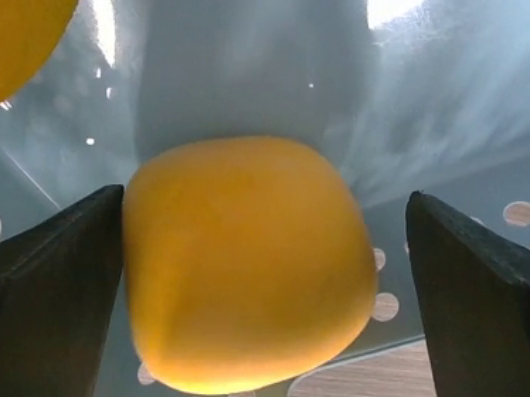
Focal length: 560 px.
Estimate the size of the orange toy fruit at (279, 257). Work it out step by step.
True size ≈ 5.8 cm
Edge pixels: (124, 281), (370, 244)
Apparent size = √((370 - 124)² + (281 - 244)²) = 249 px
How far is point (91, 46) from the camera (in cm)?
14.2
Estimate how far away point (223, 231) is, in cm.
12.0
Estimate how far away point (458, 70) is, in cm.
15.3
